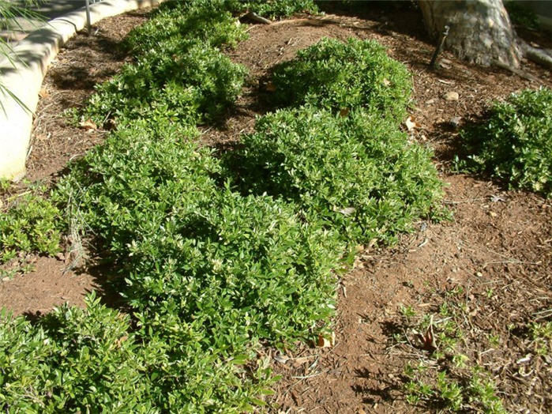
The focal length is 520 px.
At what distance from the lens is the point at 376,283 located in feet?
12.7

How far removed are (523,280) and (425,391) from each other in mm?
1485

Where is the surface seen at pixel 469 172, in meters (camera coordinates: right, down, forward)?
(1.85, -0.33, 5.02)

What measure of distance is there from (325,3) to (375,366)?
6.12m

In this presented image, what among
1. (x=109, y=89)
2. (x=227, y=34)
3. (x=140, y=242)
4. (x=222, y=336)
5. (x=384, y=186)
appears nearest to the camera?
(x=222, y=336)

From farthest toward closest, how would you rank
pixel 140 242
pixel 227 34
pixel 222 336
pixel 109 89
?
pixel 227 34
pixel 109 89
pixel 140 242
pixel 222 336

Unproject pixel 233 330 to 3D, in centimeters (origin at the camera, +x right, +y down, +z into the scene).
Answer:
(-25, 73, 310)

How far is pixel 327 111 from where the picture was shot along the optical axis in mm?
5062

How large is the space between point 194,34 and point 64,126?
2023 mm

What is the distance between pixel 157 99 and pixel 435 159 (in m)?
2.80

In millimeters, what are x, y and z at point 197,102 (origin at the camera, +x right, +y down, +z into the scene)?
(-789, -1056, 5297)

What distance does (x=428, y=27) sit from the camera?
694 centimetres

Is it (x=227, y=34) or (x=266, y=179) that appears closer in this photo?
(x=266, y=179)

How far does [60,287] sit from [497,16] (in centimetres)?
584

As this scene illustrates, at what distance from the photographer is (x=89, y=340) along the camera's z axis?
2.93m

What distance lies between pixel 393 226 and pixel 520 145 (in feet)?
5.44

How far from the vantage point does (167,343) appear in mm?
3110

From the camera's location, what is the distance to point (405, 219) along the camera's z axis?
4206 mm

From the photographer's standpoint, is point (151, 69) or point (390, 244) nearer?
point (390, 244)

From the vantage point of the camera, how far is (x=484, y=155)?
4.97 metres

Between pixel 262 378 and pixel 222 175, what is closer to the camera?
pixel 262 378

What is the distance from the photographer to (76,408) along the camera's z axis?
8.90 feet

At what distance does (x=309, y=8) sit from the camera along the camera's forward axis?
7320mm
